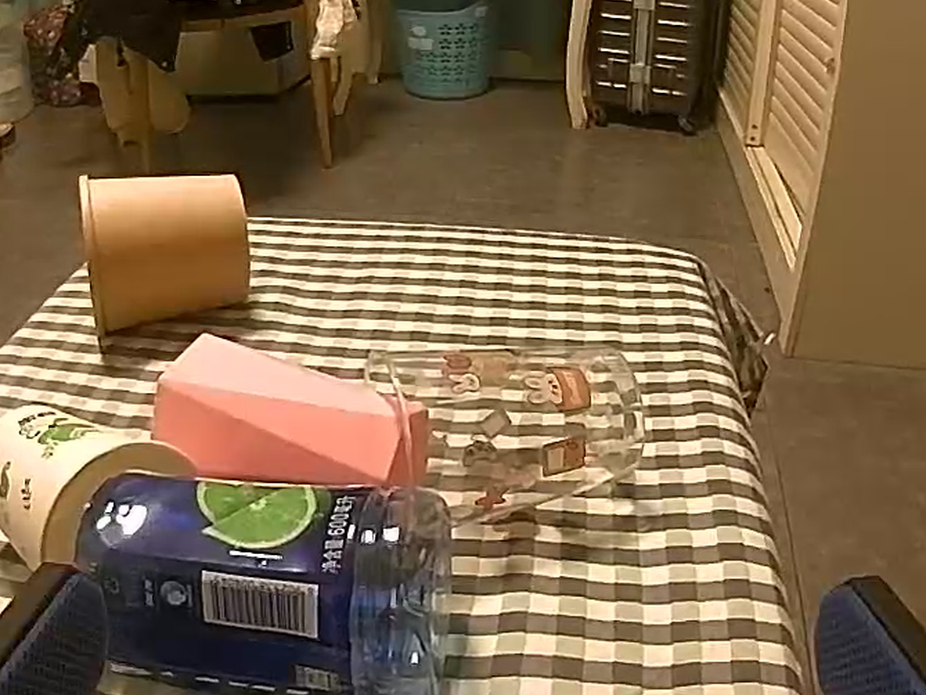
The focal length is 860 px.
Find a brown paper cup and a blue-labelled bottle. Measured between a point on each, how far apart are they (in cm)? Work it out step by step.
Brown paper cup: pixel (169, 240), depth ≈ 42.3 cm
Blue-labelled bottle: pixel (284, 589), depth ≈ 22.1 cm
Gap across the image ≈ 15.6 cm
Depth gap = 42.3 - 22.1 = 20.2 cm
Total distance = √(gap across the image² + depth gap²) = √(15.6² + 20.2²) = 25.5 cm
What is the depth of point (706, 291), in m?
0.500
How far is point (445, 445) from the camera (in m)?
0.309
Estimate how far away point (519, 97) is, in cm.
255.7
